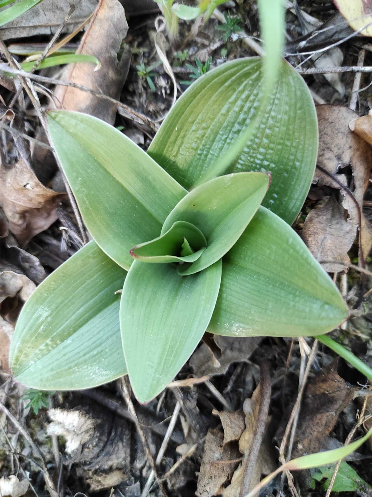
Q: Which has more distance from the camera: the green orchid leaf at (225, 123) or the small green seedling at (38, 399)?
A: small green seedling
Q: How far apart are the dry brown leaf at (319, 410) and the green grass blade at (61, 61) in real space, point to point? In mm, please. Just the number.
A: 206
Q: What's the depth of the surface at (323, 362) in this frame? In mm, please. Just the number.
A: 227
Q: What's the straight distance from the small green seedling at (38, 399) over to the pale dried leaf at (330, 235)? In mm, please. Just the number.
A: 163
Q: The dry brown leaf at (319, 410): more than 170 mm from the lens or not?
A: yep
